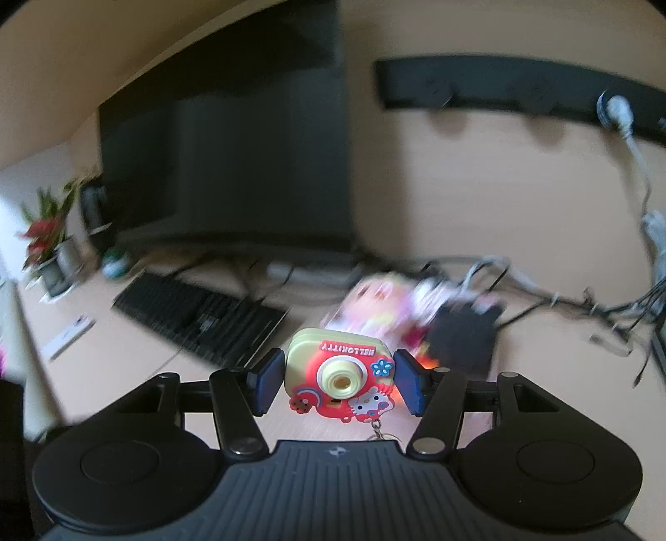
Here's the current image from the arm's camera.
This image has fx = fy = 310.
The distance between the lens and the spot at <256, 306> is 46.3cm.
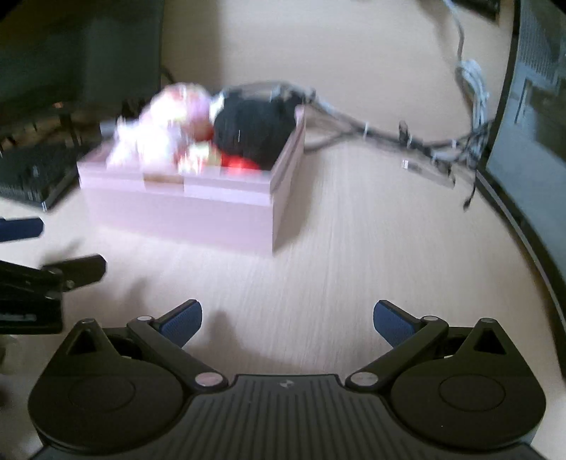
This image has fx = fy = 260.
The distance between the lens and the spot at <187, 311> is 10.6cm.
